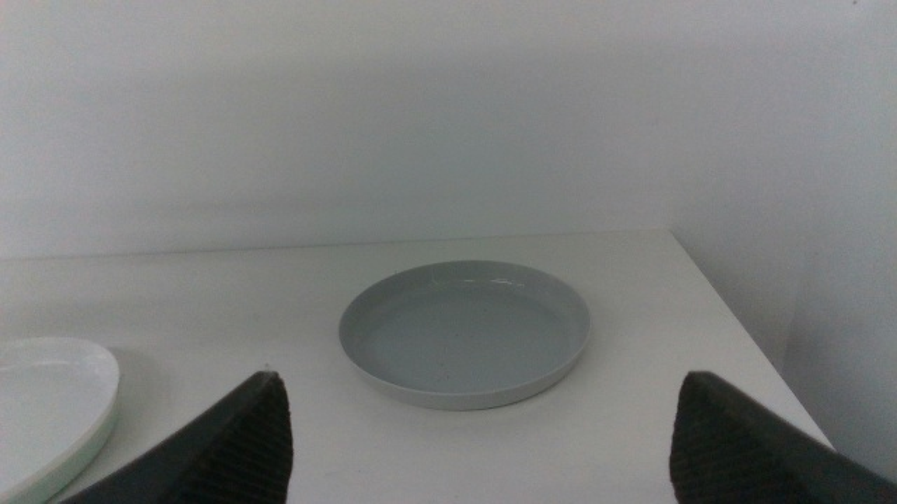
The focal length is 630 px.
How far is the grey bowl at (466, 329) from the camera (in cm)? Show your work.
True size ≈ 18.3 cm
Edges: (339, 335), (587, 335)
Apparent size = 587 - 339 = 248 px
Distance = focal length · true size / apparent size = 630 · 18.3 / 248 = 46.5 cm
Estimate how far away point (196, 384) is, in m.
0.45
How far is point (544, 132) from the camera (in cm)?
61.0
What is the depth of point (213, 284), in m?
0.59
